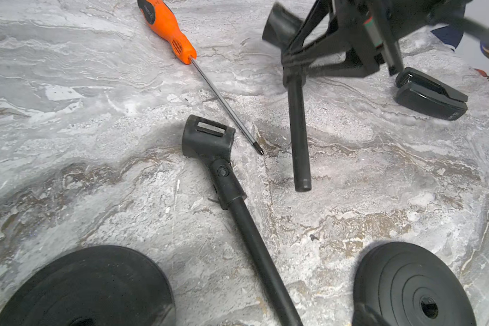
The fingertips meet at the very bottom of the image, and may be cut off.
> What direction, left or right, puts the gripper in line with the screwdriver seen at (x=159, y=16)?
left
> How big a vertical shift, in the end effector's frame, aims the gripper at the screwdriver seen at (x=159, y=16)? Roughly is fine.
129 millimetres up
> if the hand moves 100 millimetres straight ahead, does it still fall short of the screwdriver seen at (x=159, y=16)
Reply YES or NO.
YES
